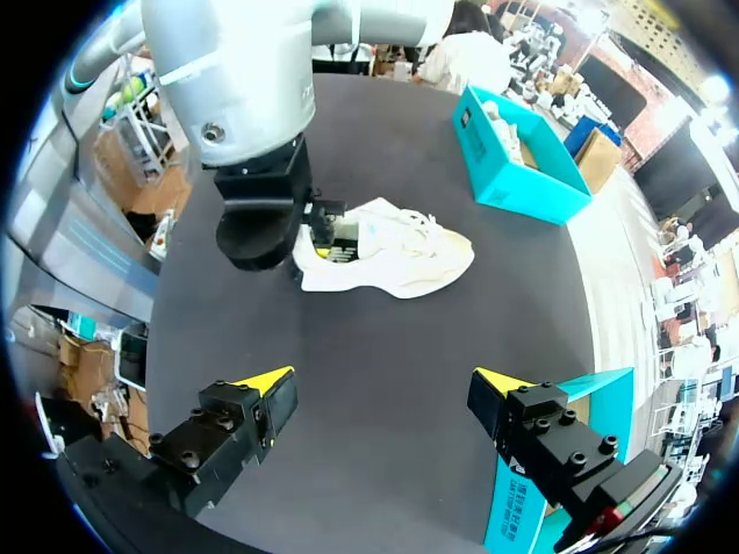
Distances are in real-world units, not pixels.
* **straight-line distance the spot at pixel [195, 404] to the spot at pixel [285, 346]:** 198 mm.
* **line length the spot at pixel [438, 77] to the spot at pixel [524, 267]:** 1056 mm.
* **camera depth of the spot at pixel [437, 151]:** 539 mm.
* **further back: the spot at pixel [195, 404] or the spot at pixel [519, 106]:** The spot at pixel [519, 106].
* **the spot at pixel [524, 267] distance to camera:** 447 mm.
* **depth of the spot at pixel [285, 346]:** 343 mm.
* **the spot at pixel [457, 366] depth (from camera):** 360 mm.
